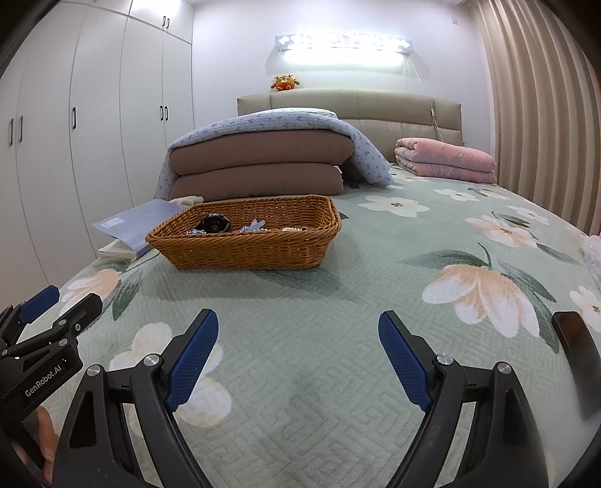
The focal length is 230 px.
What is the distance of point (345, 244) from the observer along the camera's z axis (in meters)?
0.38

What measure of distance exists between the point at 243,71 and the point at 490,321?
227.4cm

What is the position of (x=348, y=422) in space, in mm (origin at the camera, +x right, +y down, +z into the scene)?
(34, 120, 125)

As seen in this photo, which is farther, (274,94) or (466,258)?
(274,94)

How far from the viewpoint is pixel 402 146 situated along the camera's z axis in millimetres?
1363

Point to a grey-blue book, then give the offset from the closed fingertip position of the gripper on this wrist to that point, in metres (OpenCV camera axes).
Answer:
(132,229), offset (-0.372, -0.082, 0.284)

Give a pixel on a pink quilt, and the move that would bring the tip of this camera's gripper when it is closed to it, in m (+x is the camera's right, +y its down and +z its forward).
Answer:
(443, 156), offset (0.809, -0.563, 0.902)

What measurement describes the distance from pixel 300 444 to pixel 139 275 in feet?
1.14

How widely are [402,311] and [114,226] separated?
1.878ft

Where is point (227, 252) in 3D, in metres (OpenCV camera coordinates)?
(-0.095, 0.003, 0.298)

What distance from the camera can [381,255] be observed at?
33.5 centimetres

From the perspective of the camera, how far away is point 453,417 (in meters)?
0.04

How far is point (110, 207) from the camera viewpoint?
0.99m

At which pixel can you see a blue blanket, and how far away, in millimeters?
[250, 124], 647 millimeters

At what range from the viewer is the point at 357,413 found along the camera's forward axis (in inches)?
5.15

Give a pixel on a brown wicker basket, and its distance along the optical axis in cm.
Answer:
[244, 248], 29.0 cm

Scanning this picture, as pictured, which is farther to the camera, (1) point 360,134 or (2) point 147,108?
(2) point 147,108

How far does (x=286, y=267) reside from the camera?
311 millimetres

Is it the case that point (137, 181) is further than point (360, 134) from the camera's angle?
Yes

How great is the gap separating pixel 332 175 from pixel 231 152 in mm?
331

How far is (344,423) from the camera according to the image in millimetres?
124
